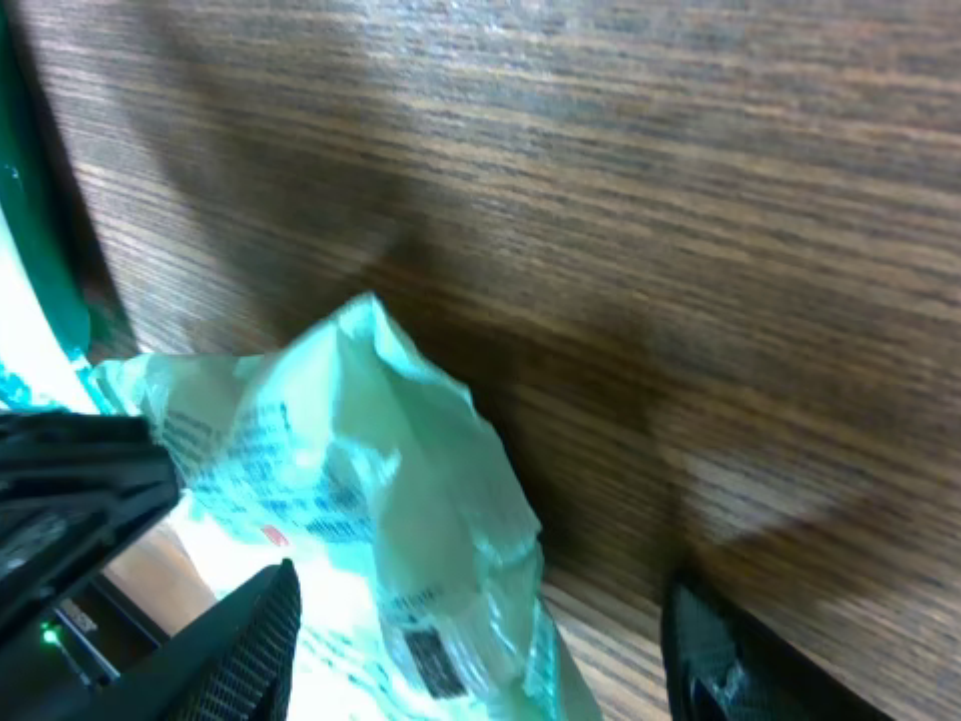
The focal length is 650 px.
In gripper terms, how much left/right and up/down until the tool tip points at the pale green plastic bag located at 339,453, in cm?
2.0 cm left / 2.2 cm up
